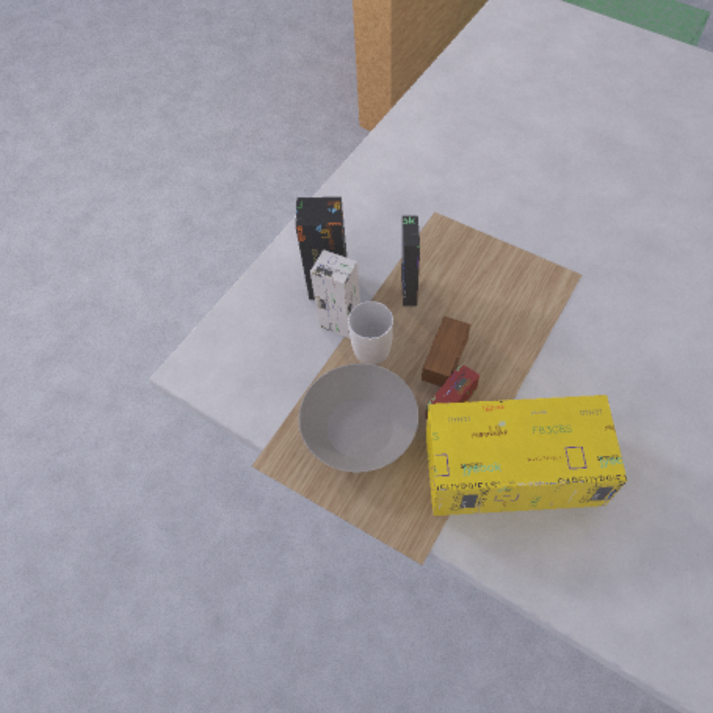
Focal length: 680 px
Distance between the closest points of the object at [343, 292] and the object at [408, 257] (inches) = 2.2 inches
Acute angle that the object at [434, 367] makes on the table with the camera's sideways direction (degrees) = 67 degrees
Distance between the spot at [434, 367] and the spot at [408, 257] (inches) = 5.2 inches
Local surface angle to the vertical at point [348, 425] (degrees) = 90 degrees
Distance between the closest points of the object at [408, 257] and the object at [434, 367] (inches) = 1.9 inches
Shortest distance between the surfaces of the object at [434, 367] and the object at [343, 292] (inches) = 4.1 inches
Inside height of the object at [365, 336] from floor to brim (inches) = 2.5 inches
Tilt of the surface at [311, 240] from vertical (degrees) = 0 degrees
